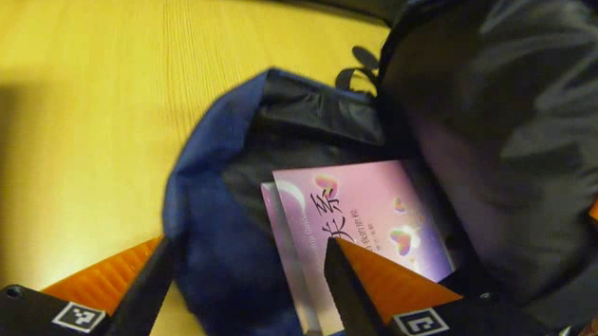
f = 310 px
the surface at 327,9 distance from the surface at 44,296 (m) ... 0.568
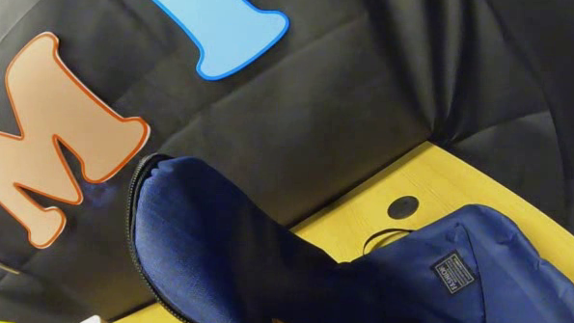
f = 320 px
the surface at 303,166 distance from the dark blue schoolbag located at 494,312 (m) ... 0.389
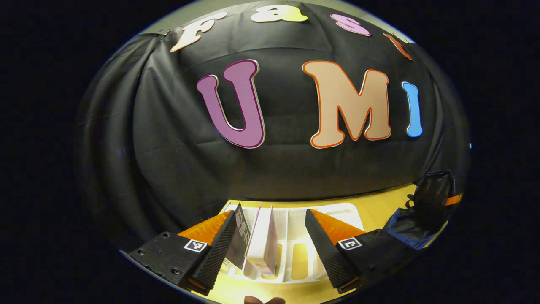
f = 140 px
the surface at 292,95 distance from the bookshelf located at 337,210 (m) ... 0.385
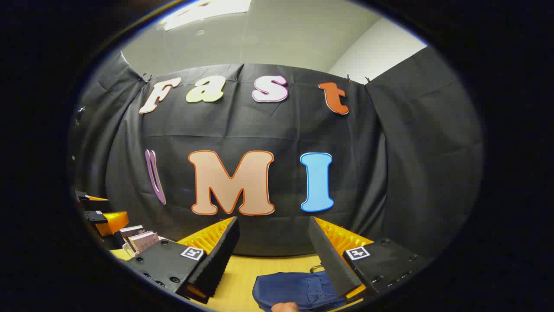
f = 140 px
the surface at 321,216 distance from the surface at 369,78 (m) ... 1.281
